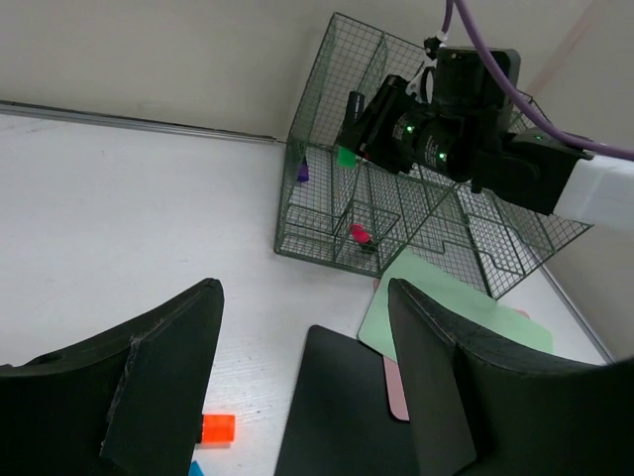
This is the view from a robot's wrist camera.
the surface at 606,55 range from camera - 74.0 cm
the surface at 403,403 range from camera - 48.9 cm
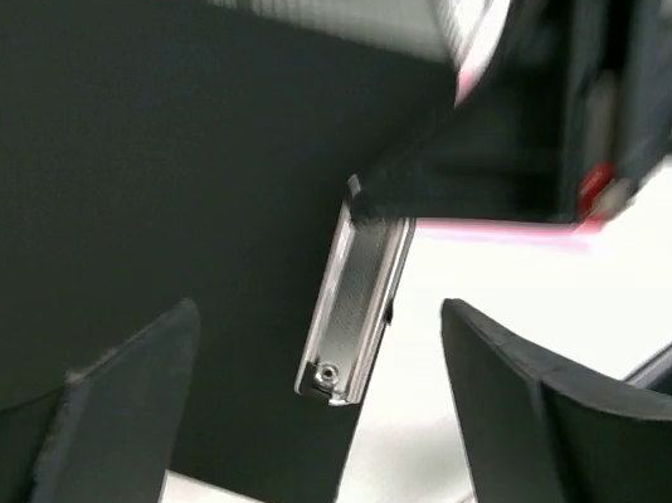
the surface at 5,101 range from camera - 22.7 cm
the surface at 495,154 range from camera - 19.0 cm
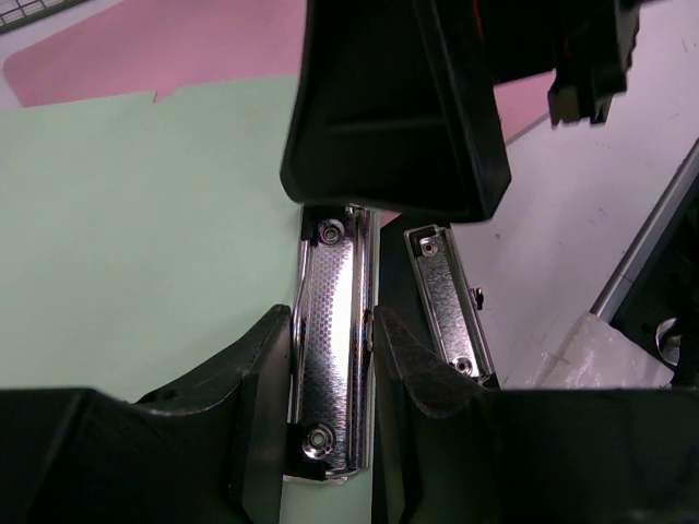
the surface at 97,222 range from camera - 18.0 cm
the surface at 405,353 range from camera - 9.9 cm
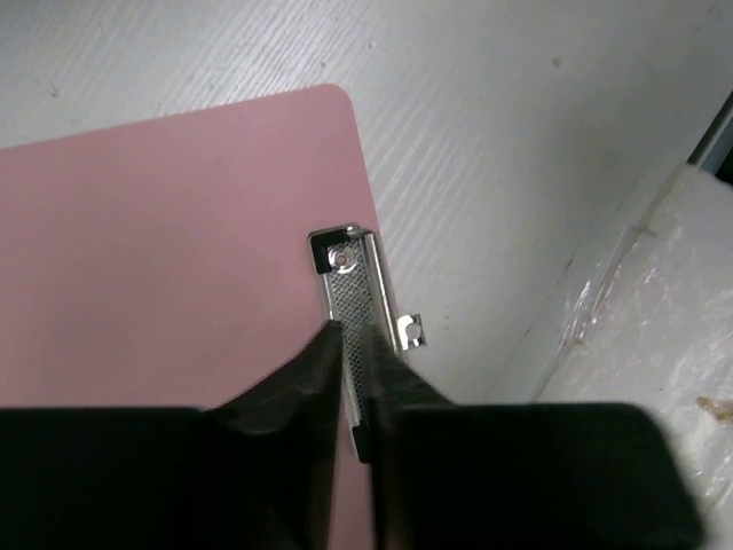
the surface at 570,109 range from camera - 19.2 cm
the surface at 546,96 range from camera - 19.1 cm
